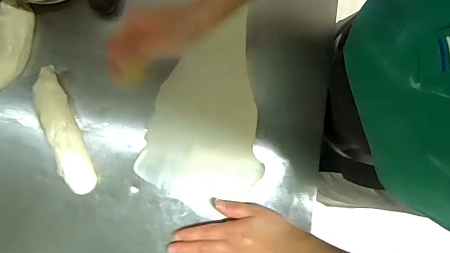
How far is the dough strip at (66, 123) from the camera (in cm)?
46.8
